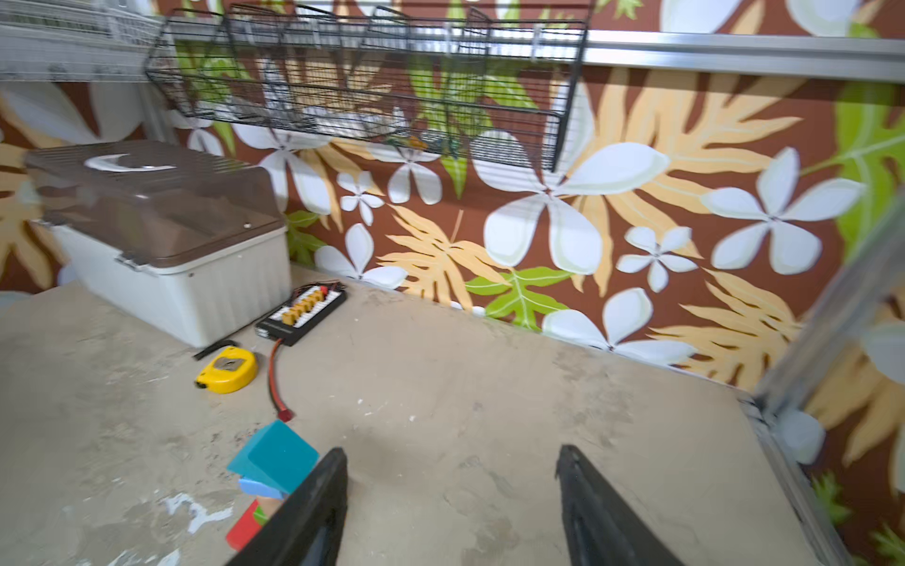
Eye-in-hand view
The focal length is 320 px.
- Measure how far the yellow tape measure is from the gripper's fingertips. Tell me briefly.
- 16.5 inches, roughly.
- The blue block at x=278, y=458 is how far from the camera? Tell me briefly.
- I'd estimate 8.9 inches.
- How much do the fingers need to go left or right to get in line with the blue block at x=278, y=458? Tell me briefly.
- 4.8 inches to the left to line up with the blue block at x=278, y=458.
